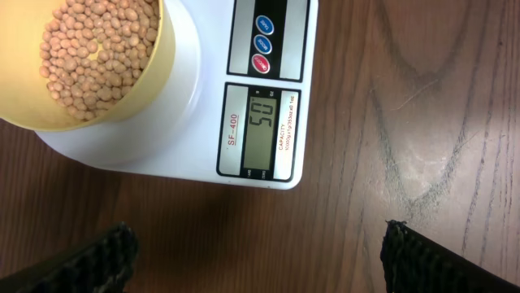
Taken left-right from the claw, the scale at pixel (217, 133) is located 3.2cm to the left.
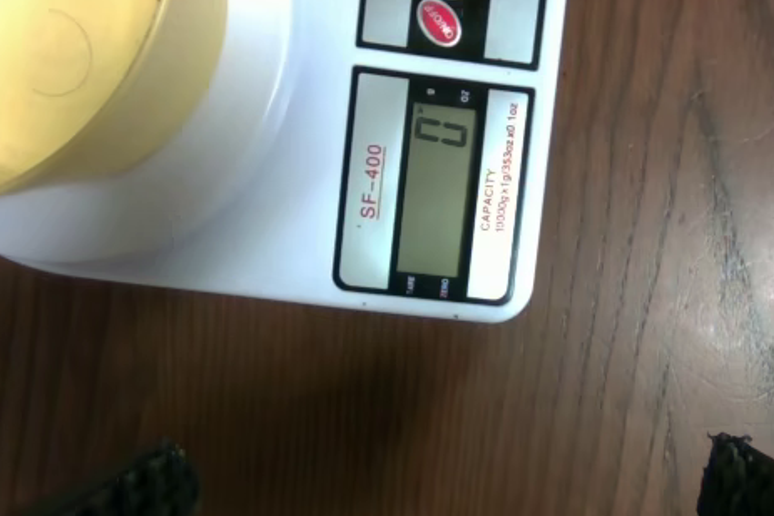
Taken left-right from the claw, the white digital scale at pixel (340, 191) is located 3.4cm to the left.
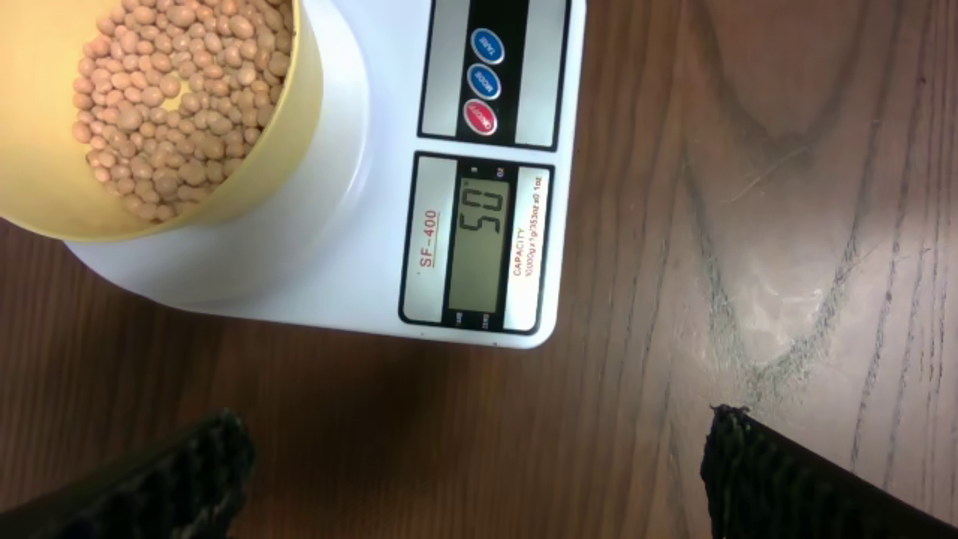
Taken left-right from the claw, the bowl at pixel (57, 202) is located 13.9cm to the left.
